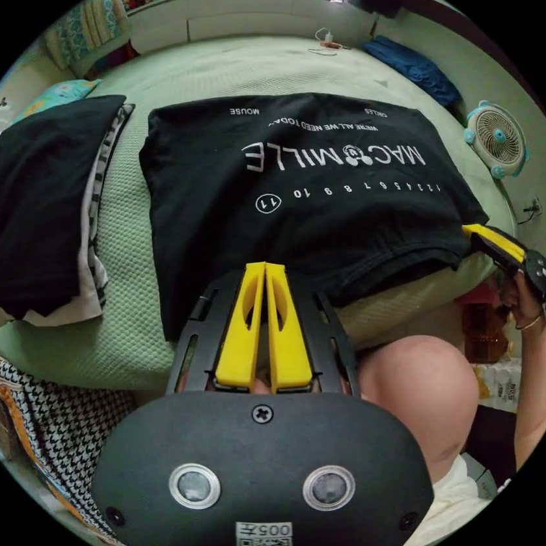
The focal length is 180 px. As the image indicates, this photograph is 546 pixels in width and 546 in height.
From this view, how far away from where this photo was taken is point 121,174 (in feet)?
0.665

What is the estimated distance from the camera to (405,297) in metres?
0.204

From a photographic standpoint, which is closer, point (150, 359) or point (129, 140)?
point (150, 359)

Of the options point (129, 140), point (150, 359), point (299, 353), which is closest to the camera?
point (299, 353)

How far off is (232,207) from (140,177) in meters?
0.168

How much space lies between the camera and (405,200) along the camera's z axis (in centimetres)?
21.0

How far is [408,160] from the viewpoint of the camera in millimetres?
239

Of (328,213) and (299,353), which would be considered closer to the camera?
(299,353)

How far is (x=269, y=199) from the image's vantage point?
0.197 metres

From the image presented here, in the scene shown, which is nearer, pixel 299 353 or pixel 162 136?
pixel 299 353

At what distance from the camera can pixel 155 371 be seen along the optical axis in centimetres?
17.8

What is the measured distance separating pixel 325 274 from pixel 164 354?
206mm

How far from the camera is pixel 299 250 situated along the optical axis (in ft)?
0.627

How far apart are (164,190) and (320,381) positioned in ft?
0.806

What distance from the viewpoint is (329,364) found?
6.7cm

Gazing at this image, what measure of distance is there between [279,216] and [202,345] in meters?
0.159

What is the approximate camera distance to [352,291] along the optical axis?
0.183m

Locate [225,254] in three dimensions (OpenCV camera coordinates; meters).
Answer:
(-0.050, -0.020, 0.188)

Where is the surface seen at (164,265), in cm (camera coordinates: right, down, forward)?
(-11.8, -0.9, 17.8)

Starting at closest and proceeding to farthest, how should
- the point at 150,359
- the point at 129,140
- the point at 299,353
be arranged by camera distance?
the point at 299,353 < the point at 150,359 < the point at 129,140

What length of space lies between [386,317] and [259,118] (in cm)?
34.5

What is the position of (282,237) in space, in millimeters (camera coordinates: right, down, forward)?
(10, -37, 191)
